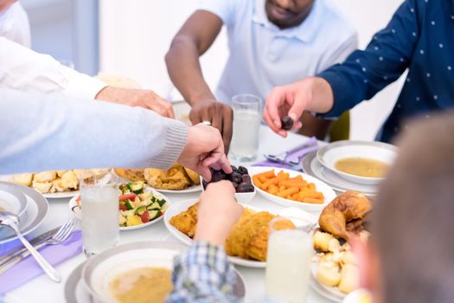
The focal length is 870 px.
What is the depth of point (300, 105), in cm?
229.8
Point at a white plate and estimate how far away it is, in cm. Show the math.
Pixel: (188, 241)
Edges: (167, 210), (263, 267)
Apparent size = sqrt((263 - 167)^2 + (267 - 210)^2) = 112 px
Actual size ≈ 23.8 cm
Distance = focal length * actual size / apparent size = 870 * 23.8 / 112 = 184.9 cm
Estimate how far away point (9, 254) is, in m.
1.708
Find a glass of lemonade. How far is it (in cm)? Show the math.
Pixel: (99, 213)
Edges: (99, 253), (100, 175)
Apparent size = sqrt((100 - 99)^2 + (253 - 175)^2) = 78 px
Actual size ≈ 15.5 cm
Distance = focal length * actual size / apparent size = 870 * 15.5 / 78 = 172.9 cm
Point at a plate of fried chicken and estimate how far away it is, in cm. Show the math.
Pixel: (239, 235)
Edges: (164, 215), (292, 228)
Apparent size = sqrt((292 - 164)^2 + (228 - 215)^2) = 129 px
Actual size ≈ 25.7 cm
Distance = focal length * actual size / apparent size = 870 * 25.7 / 129 = 173.3 cm
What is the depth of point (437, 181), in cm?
119.8
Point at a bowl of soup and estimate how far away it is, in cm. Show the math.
Pixel: (358, 160)
Edges: (316, 156), (392, 162)
Apparent size = sqrt((392 - 316)^2 + (162 - 156)^2) = 76 px
Actual size ≈ 19.6 cm
Distance = focal length * actual size / apparent size = 870 * 19.6 / 76 = 224.4 cm
